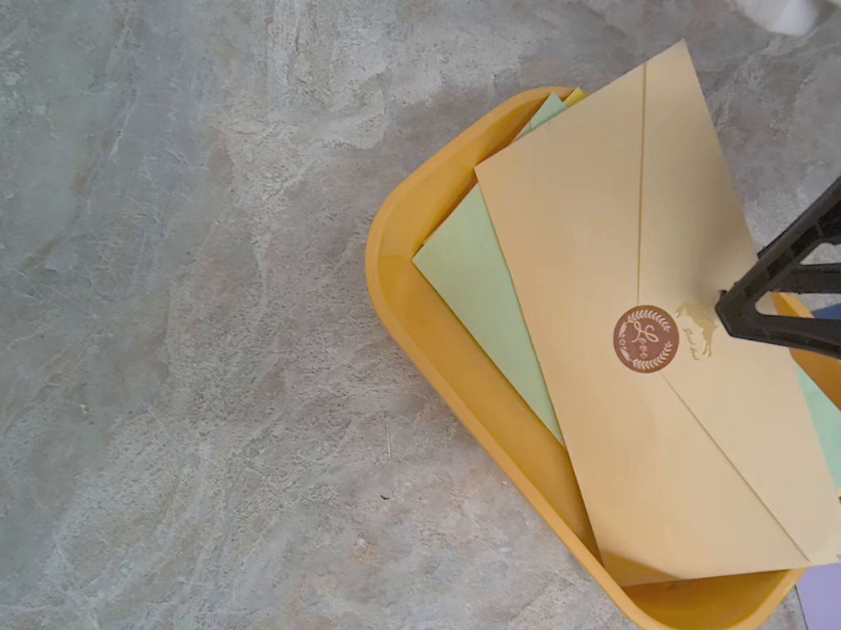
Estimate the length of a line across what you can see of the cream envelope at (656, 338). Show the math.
True size ≈ 22.4 cm
Edges: (579, 105), (735, 573)
Size in pixels = √((735 − 579)² + (573 − 105)²) = 493 px
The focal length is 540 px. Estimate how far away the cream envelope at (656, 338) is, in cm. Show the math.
Depth = focal length × true size ÷ size in pixels = 540 × 22.4 ÷ 493 = 24.5 cm
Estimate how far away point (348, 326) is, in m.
0.298
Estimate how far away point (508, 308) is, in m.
0.291
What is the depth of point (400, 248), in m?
0.286
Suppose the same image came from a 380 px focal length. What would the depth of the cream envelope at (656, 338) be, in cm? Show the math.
Depth = focal length × true size ÷ size in pixels = 380 × 22.4 ÷ 493 = 17.3 cm
